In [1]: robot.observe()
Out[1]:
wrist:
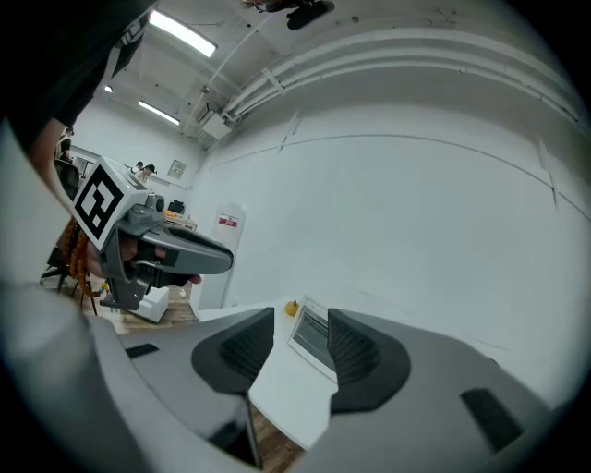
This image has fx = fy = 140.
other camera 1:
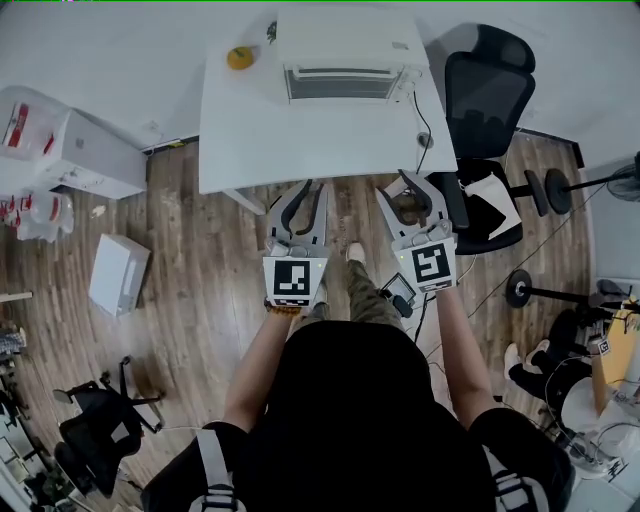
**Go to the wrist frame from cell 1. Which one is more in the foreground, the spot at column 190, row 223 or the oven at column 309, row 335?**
oven at column 309, row 335

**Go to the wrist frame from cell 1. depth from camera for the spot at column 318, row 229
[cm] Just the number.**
94.9

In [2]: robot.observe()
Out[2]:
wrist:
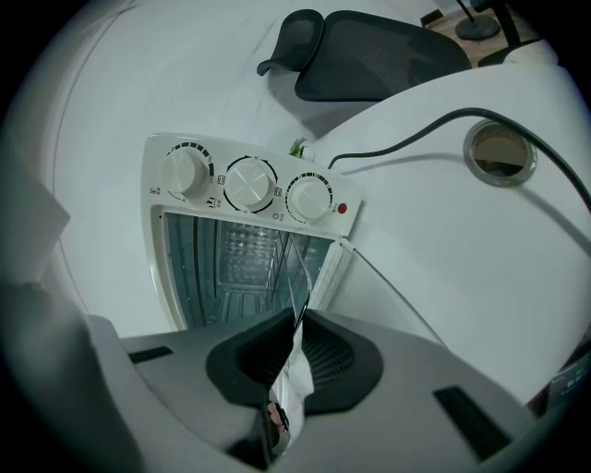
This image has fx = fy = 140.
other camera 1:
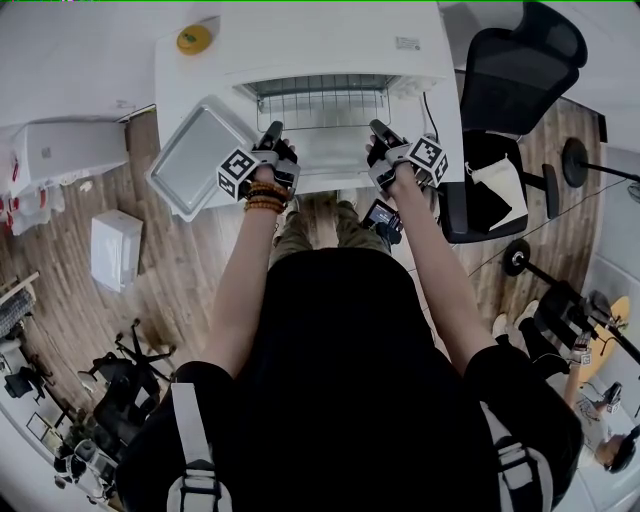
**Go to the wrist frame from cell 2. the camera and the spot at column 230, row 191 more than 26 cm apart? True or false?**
False.

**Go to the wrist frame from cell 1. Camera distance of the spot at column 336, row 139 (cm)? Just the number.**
102.0

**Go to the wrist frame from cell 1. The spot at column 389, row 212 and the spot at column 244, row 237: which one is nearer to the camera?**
spot at column 389, row 212

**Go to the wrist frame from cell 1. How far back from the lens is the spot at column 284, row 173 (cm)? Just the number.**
129.0

